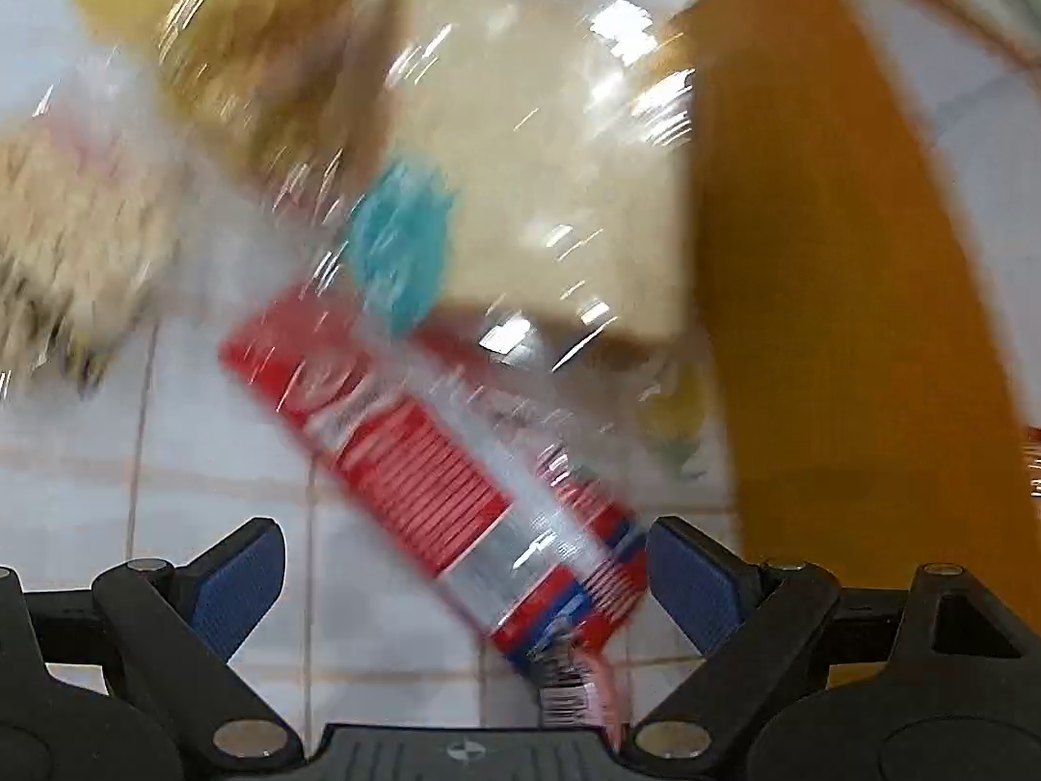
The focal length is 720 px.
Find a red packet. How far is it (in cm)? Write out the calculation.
Pixel: (526, 543)
Edges: (281, 298), (613, 630)
Span in pixels = sqrt((613 - 281)**2 + (630 - 298)**2) = 470 px
True span ~ 13.1 cm
Depth = focal length * true span / span in pixels = 720 * 13.1 / 470 = 20.1 cm
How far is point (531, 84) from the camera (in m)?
0.190
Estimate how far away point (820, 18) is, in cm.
18.1
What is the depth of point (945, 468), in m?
0.148
